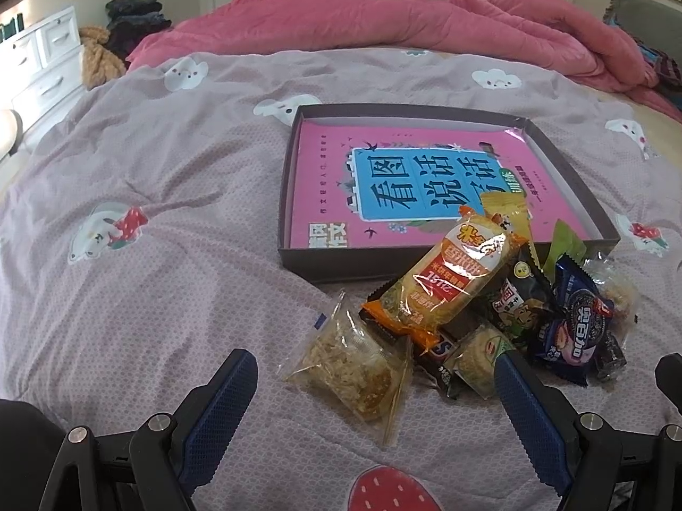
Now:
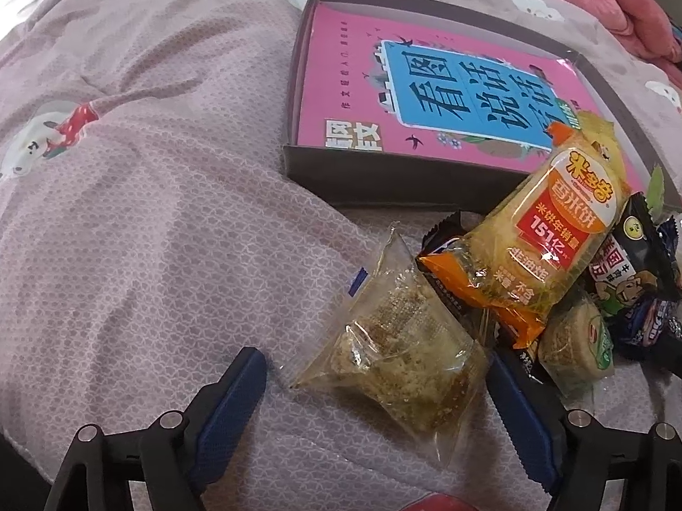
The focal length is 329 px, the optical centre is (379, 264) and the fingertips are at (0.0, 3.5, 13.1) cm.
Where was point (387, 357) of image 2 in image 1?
[332, 359]
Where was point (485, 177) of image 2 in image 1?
[417, 252]
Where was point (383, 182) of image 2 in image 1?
[342, 265]
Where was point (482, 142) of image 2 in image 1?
[424, 223]
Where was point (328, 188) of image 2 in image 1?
[310, 272]
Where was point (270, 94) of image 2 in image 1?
[271, 205]
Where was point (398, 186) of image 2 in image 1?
[353, 266]
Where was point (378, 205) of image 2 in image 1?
[343, 280]
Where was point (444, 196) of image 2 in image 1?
[388, 269]
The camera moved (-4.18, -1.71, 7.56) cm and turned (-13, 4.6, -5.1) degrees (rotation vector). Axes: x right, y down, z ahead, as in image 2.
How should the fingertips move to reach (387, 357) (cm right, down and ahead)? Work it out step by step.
Match in image 1: (332, 359)
Lens distortion: small
Corrected for the turn = (332, 359) rotated by (13, -4.6, 5.1) degrees = (302, 277)
Parallax in x = 302 - 387 = -85 px
Pixels from centre = 302 - 379 = -77 px
Depth = (focal length * move right - pixels from centre * move ahead) / parallax = (329 * (-4.18) - (-77) * 7.56) / (-85) = (-1375.22 - (-582.12)) / (-85) = -793.1 / (-85) = 9.3 cm
Right of the camera = (x - centre x) * depth / focal length = (387 - 379) * 9.3 / 329 = 0.2 cm
Down from the camera = (y - centre y) * depth / focal length = (357 - 264) * 9.3 / 329 = 2.6 cm
Offset = (right, down, depth) - fingertips = (0.2, 2.6, 9.3) - (0.0, 3.5, 13.1) = (0.2, -0.9, -3.8) cm
Between the fingers? maybe
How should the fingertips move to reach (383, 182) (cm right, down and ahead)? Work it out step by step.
Match in image 1: (342, 265)
Lens distortion: small
Corrected for the turn = (342, 265) rotated by (13, -4.6, 5.1) degrees = (317, 184)
Parallax in x = 317 - 383 = -66 px
Pixels from centre = 317 - 379 = -62 px
Depth = (focal length * move right - pixels from centre * move ahead) / parallax = (329 * (-4.18) - (-62) * 7.56) / (-66) = (-1375.22 - (-468.72)) / (-66) = -906.5 / (-66) = 13.7 cm
Right of the camera = (x - centre x) * depth / focal length = (383 - 379) * 13.7 / 329 = 0.2 cm
Down from the camera = (y - centre y) * depth / focal length = (182 - 264) * 13.7 / 329 = -3.4 cm
Offset = (right, down, depth) - fingertips = (0.2, -3.4, 13.7) - (0.0, 3.5, 13.1) = (0.2, -6.9, 0.6) cm
Between the fingers? no
